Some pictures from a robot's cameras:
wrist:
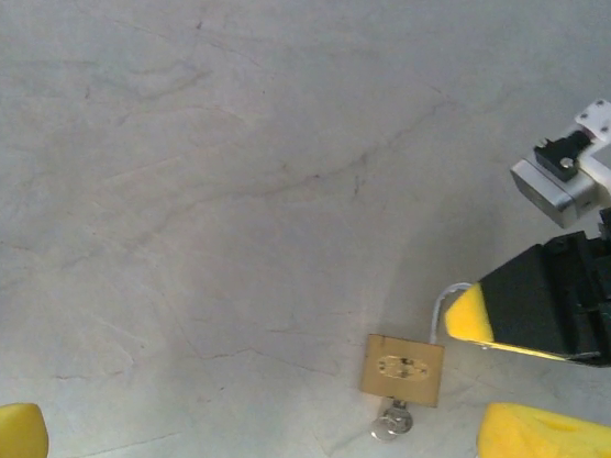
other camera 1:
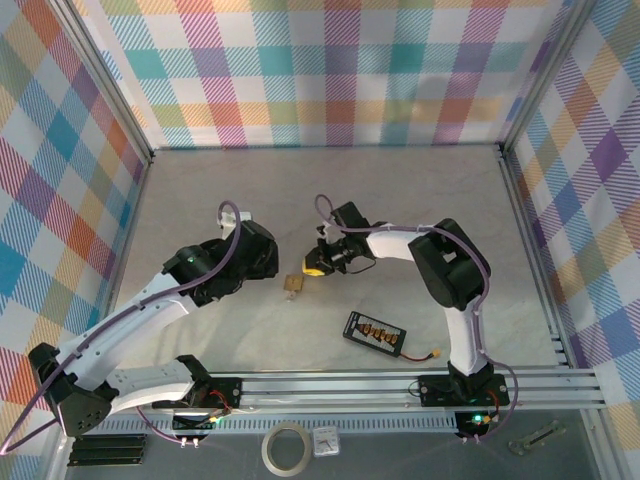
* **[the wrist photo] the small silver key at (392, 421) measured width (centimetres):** 2
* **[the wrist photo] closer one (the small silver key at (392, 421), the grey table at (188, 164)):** small silver key
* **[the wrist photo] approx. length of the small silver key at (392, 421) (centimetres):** 3
